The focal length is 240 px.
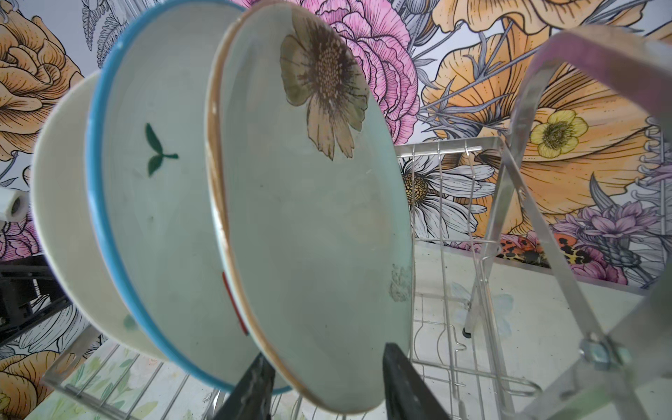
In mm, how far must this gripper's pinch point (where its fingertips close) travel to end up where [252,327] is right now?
43

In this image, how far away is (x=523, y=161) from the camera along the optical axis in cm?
38.2

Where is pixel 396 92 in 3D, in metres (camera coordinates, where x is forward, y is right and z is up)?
(0.416, 0.119, 0.215)

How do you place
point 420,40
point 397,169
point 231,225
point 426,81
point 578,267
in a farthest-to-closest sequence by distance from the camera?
1. point 578,267
2. point 426,81
3. point 420,40
4. point 397,169
5. point 231,225

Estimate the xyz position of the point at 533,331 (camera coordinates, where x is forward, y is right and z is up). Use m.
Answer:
(0.388, 0.337, -0.168)

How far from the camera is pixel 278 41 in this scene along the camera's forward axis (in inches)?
4.06

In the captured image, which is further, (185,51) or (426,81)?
(426,81)

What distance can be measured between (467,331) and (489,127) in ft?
1.040

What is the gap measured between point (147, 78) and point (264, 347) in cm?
9.9

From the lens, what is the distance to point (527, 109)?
6.72 inches

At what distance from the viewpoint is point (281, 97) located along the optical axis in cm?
11.0

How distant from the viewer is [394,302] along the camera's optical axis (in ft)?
0.577

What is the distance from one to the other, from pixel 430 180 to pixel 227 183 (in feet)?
1.602

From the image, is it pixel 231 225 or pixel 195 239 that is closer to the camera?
pixel 231 225

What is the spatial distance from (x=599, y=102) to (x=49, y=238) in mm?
525

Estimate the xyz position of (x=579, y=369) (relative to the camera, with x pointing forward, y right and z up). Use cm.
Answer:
(11.0, 11.7, -6.4)

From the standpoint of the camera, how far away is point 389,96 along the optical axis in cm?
42.7

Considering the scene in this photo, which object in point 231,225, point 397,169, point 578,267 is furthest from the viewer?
point 578,267

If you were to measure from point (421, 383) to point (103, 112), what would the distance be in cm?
12.4

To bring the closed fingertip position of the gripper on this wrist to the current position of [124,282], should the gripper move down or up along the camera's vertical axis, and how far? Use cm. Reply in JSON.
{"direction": "up", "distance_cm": 3.4}

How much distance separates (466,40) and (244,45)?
378mm

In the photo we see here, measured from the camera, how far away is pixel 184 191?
0.330 ft

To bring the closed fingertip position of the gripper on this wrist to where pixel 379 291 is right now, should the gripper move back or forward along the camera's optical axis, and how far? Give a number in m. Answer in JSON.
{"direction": "forward", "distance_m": 0.073}

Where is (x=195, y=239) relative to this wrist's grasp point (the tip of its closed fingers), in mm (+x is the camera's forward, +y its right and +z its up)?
(7, -56, 44)

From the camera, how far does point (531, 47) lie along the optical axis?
30.2 centimetres

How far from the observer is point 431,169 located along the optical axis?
0.470 meters

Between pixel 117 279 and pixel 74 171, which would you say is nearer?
pixel 117 279
